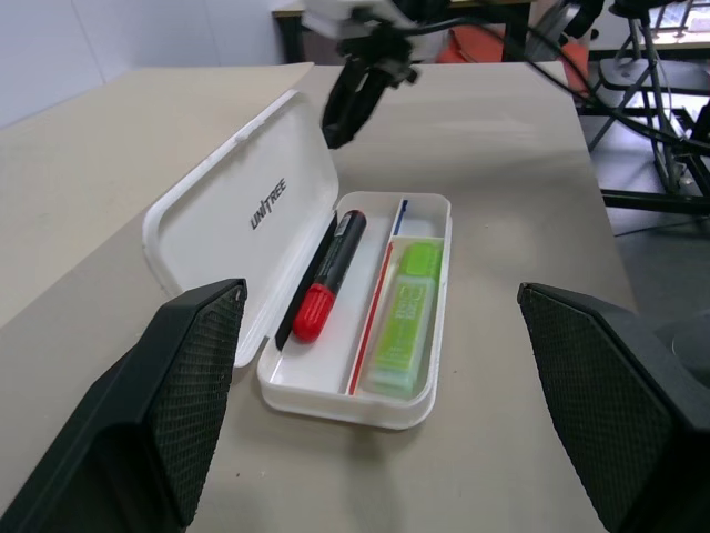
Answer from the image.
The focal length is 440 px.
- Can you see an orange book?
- no
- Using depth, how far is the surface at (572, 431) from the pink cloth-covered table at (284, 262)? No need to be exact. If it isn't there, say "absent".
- absent
